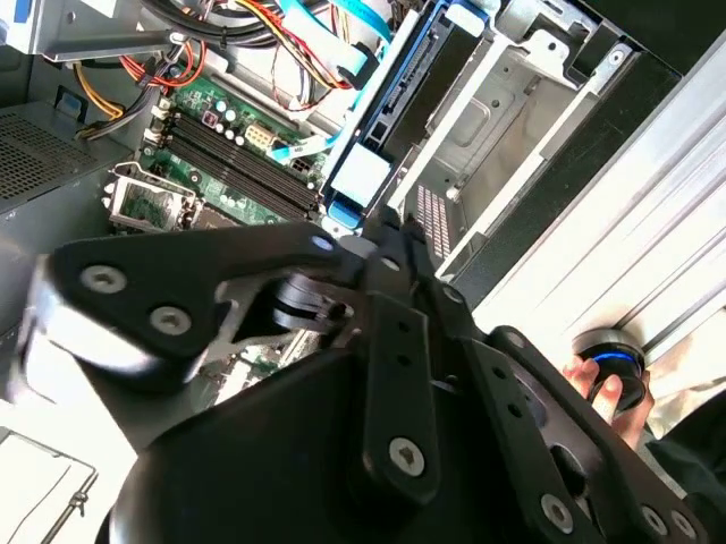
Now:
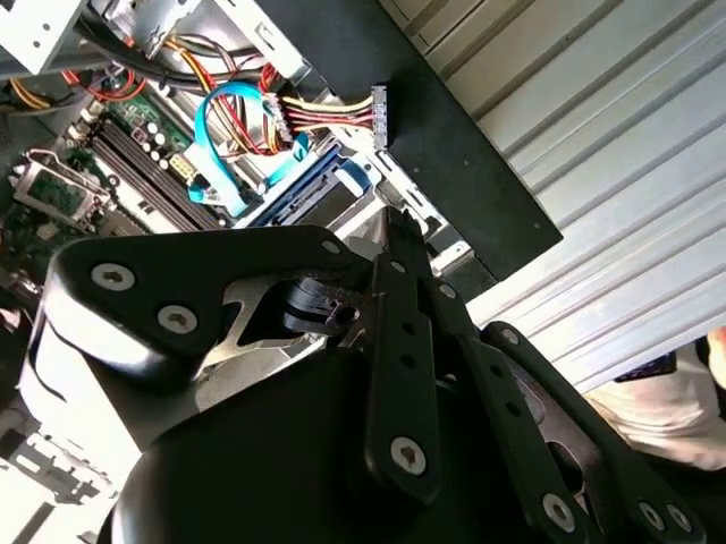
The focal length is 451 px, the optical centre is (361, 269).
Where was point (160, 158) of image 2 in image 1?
[235, 135]
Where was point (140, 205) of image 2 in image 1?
[225, 195]
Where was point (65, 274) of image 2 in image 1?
on the gripper
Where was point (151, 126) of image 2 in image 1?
[219, 105]
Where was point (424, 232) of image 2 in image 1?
[565, 57]
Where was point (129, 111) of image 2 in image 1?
[195, 99]
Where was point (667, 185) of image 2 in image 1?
out of view
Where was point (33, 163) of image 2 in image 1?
[120, 178]
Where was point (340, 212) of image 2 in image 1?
[457, 72]
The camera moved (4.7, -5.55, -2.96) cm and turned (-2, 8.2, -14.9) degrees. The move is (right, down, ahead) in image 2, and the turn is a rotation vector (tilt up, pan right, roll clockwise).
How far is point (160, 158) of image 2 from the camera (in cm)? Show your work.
Same point in image 1: (235, 135)
Lens distortion: small
With the camera's turn undone = (235, 135) rotated by (2, -8.2, 14.9) degrees = (205, 73)
Disparity in y = 73 - 158 = -85 px
Pixels from centre = 73 - 269 = -196 px
Depth = (focal length * move down - pixels from centre * move ahead) / disparity = (451 * (-5.55) - (-196) * (-2.96)) / (-85) = (-2503.05 - 580.16) / (-85) = -3083.21 / (-85) = 36.3 cm
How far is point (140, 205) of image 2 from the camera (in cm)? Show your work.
Same point in image 1: (225, 195)
Lens distortion: small
With the camera's turn undone = (225, 195) rotated by (2, -8.2, 14.9) degrees = (178, 131)
Disparity in y = 131 - 205 = -74 px
Pixels from centre = 131 - 269 = -138 px
Depth = (focal length * move down - pixels from centre * move ahead) / disparity = (451 * (-5.55) - (-138) * (-2.96)) / (-74) = (-2503.05 - 408.48) / (-74) = -2911.53 / (-74) = 39.3 cm
